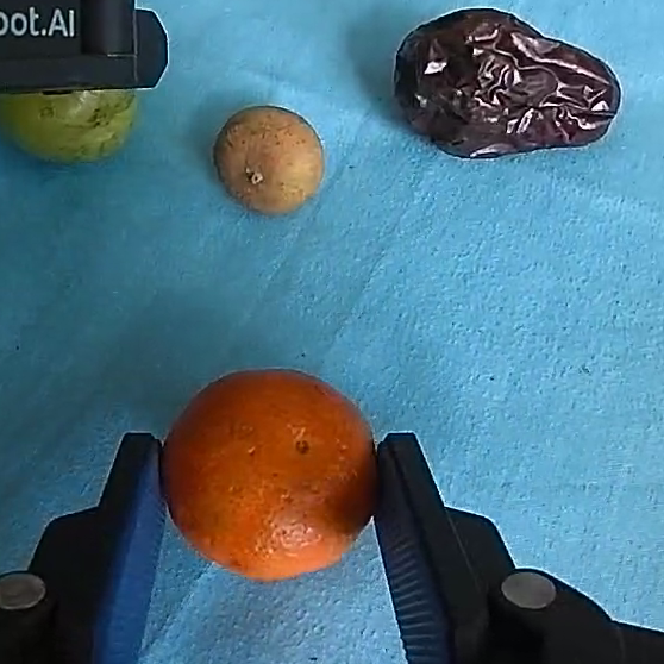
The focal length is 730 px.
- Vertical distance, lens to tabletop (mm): 135
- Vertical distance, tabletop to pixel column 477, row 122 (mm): 16
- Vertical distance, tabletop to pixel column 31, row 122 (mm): 17
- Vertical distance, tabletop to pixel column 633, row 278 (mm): 0
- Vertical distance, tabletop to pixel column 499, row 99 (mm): 20
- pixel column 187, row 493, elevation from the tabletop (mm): 25
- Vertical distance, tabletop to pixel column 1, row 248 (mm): 0
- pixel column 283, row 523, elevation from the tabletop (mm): 23
